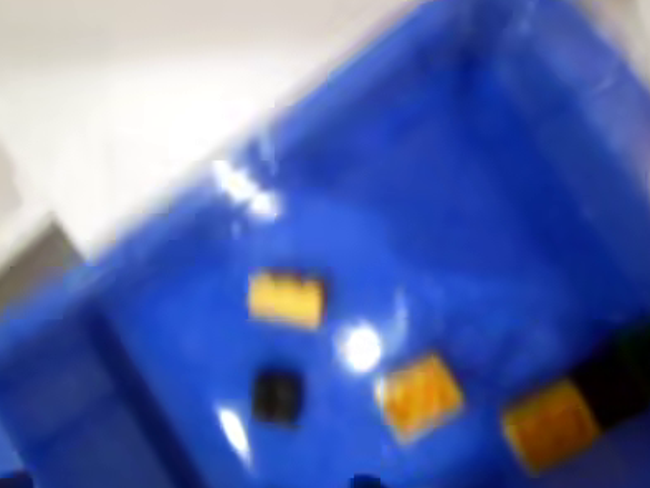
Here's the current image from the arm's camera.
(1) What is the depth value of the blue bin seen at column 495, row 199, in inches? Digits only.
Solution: 8.4
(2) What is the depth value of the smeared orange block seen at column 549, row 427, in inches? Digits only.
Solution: 8.1
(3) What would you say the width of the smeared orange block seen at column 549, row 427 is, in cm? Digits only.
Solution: 3.0
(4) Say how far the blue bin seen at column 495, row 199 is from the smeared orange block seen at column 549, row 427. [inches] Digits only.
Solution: 3.3
